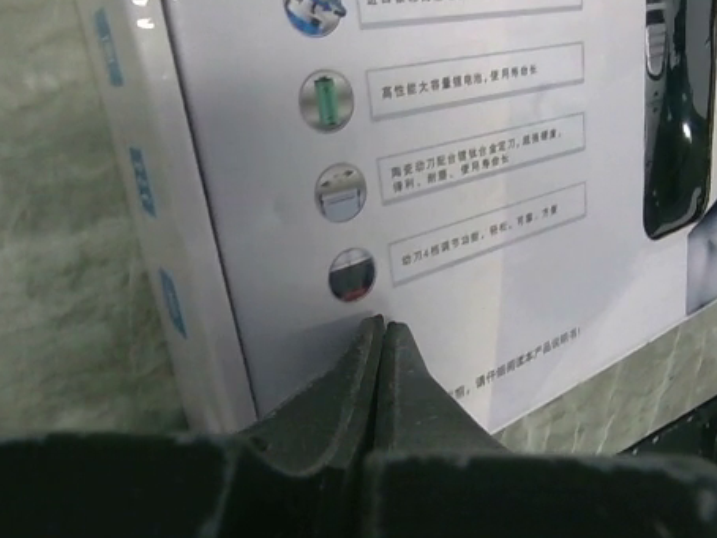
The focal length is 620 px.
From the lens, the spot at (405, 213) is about 0.150 metres away.
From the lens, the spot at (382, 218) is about 0.147 metres away.
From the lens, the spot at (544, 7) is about 0.159 metres away.
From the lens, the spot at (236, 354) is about 0.134 metres away.
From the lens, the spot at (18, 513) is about 0.033 metres away.
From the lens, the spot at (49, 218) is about 0.166 metres away.
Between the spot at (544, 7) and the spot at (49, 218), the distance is 0.141 metres.
